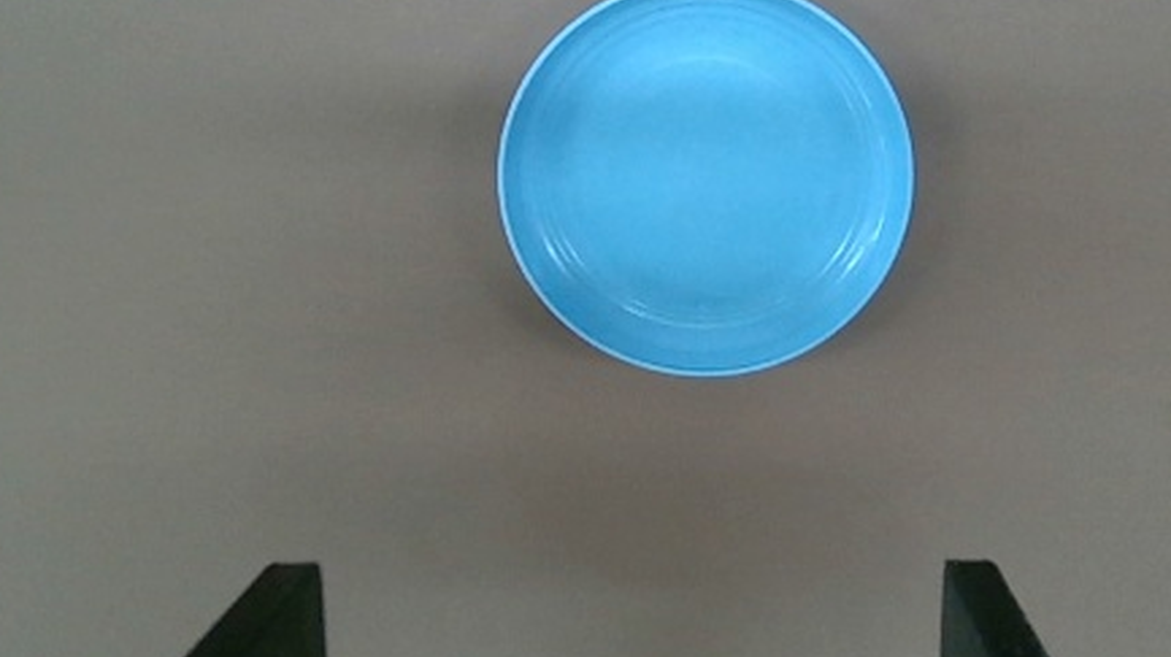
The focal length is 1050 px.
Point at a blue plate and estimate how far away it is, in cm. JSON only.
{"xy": [704, 163], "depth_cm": 51.6}
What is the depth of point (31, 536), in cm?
57.1
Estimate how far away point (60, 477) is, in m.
0.561
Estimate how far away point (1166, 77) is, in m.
0.513
